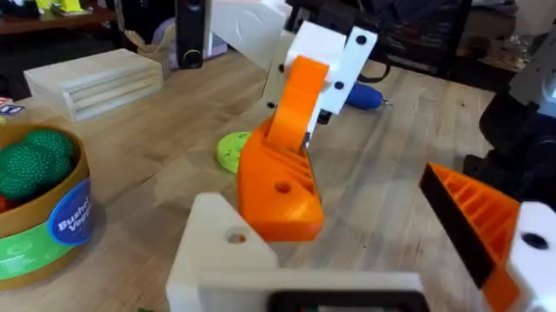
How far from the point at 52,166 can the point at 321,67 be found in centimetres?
25.6

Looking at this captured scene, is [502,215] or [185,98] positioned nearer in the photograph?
[502,215]

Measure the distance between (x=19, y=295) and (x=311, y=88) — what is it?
1.015 feet

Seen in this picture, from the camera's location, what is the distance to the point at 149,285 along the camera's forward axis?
11.71 inches

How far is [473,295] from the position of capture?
12.96 inches

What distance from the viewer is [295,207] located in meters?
0.130

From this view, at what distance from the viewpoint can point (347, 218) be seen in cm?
39.7

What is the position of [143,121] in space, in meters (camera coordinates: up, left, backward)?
(0.062, 0.218, -0.524)

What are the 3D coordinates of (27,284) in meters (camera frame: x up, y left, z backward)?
(-0.111, 0.219, -0.279)

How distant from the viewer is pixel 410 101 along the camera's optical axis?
0.713m

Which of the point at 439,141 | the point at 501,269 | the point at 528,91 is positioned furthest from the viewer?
the point at 439,141

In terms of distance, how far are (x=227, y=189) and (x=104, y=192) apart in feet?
0.485

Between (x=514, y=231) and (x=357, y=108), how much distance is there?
56.1 centimetres

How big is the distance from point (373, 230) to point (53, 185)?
1.128 ft

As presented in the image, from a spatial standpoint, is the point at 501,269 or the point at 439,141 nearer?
the point at 501,269

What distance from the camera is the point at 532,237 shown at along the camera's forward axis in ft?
0.362

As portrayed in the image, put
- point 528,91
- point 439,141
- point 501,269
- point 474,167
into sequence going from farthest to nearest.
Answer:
point 439,141 > point 474,167 > point 528,91 > point 501,269

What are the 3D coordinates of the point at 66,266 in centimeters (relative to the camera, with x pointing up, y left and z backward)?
(-10.3, 20.1, -30.3)

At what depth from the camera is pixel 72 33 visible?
2.928 m

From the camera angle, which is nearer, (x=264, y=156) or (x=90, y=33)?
(x=264, y=156)

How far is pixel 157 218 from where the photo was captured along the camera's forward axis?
1.191 ft

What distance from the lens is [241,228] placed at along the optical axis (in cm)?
10.9

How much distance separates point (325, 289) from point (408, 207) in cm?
38.8
